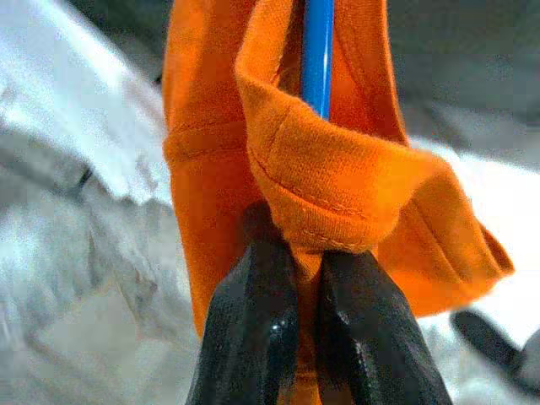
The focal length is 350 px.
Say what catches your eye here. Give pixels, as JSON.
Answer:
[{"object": "blue hanger", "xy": [317, 55]}]

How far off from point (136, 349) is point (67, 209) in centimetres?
47.1

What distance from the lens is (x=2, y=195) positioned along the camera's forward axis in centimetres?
105.5

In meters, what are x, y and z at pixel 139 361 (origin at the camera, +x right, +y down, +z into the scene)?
(-0.298, 0.364, 0.771)

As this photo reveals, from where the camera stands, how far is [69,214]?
975mm

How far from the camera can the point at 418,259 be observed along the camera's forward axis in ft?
0.33

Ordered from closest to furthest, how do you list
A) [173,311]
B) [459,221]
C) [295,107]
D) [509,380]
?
[295,107] → [459,221] → [509,380] → [173,311]

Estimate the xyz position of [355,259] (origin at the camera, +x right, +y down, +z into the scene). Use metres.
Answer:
(0.016, 0.011, 0.065)

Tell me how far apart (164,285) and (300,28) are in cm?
83.5

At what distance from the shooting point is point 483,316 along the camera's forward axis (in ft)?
2.21

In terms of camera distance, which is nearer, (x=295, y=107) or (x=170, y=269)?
(x=295, y=107)

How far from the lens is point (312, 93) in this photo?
0.270 ft

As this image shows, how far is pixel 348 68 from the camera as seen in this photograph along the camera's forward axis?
0.10m

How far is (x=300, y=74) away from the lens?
0.281 feet

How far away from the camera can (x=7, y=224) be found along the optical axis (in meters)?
1.00

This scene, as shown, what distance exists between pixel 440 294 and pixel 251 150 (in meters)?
0.08

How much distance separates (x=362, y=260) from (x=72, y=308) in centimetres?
98.2

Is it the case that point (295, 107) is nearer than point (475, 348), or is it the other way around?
point (295, 107)
